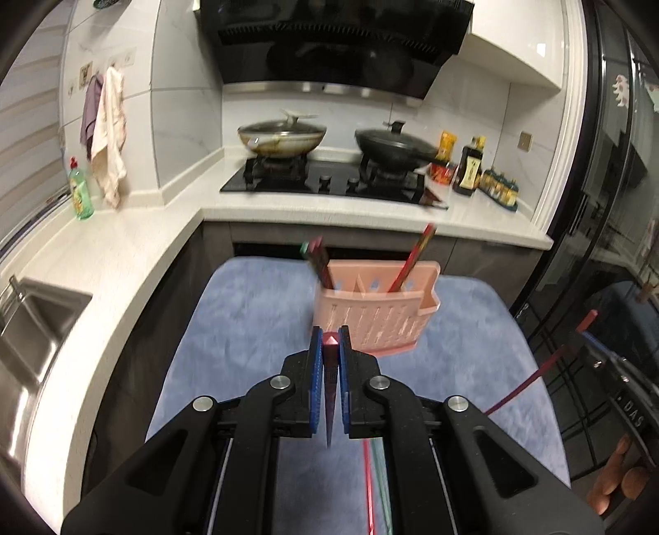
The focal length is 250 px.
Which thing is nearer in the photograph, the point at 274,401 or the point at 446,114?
the point at 274,401

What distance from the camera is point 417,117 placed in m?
1.01

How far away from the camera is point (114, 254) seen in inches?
16.94

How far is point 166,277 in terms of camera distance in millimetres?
488

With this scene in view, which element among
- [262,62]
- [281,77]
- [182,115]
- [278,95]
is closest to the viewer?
[182,115]

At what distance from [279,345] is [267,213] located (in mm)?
395

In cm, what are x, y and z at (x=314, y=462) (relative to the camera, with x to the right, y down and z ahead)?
(-2.0, 24.7, 24.9)

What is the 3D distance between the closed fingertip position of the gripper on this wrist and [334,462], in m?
0.25

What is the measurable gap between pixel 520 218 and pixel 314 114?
1.05 metres

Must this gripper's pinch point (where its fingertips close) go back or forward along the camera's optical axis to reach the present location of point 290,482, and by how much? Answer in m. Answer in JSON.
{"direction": "forward", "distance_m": 0.092}

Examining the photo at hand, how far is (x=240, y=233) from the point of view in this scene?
0.71 meters

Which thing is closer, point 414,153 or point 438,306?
point 438,306

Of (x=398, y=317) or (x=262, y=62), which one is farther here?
(x=262, y=62)

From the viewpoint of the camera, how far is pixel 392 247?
0.77m

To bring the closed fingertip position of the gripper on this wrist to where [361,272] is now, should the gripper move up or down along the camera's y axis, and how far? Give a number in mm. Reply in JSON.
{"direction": "up", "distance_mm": 27}

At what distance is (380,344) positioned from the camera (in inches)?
14.97

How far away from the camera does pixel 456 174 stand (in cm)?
99.2

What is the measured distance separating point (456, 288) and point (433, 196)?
0.44m

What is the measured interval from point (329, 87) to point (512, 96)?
3.255 feet

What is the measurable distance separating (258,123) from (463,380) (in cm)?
97.9

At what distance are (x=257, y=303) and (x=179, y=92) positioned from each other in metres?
0.72

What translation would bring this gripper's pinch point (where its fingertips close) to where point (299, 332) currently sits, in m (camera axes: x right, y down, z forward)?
(-0.052, 0.076, 0.287)

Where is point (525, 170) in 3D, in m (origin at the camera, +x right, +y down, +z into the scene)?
(0.942, -0.465, 0.884)

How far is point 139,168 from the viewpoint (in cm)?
54.4

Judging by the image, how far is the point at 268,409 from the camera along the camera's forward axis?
6.5cm

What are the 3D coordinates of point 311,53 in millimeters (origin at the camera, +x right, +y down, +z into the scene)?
(-73, -816, 712)

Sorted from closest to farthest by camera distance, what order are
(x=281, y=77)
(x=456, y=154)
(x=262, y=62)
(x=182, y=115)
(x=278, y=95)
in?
1. (x=182, y=115)
2. (x=262, y=62)
3. (x=281, y=77)
4. (x=278, y=95)
5. (x=456, y=154)
